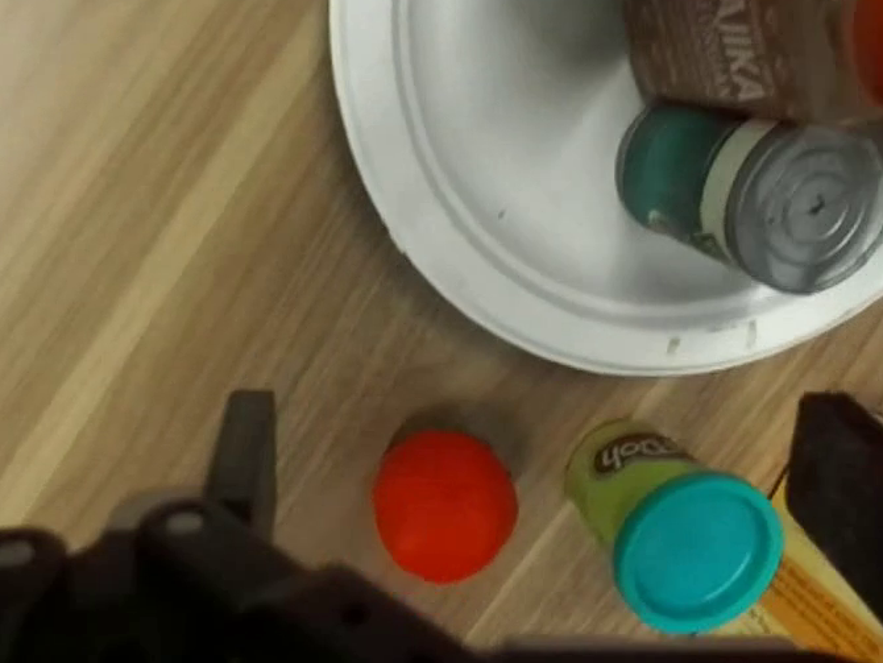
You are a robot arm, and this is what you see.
how wide the teal-lidded cup at (682,518) is (mm)? Answer: 44 millimetres
Quick one: depth of the teal-lidded cup at (682,518) (mm)? Answer: 274 millimetres
How long would a straight line from the white plate at (488,92) to the teal-lidded cup at (682,518) be (mm)? Answer: 133 millimetres
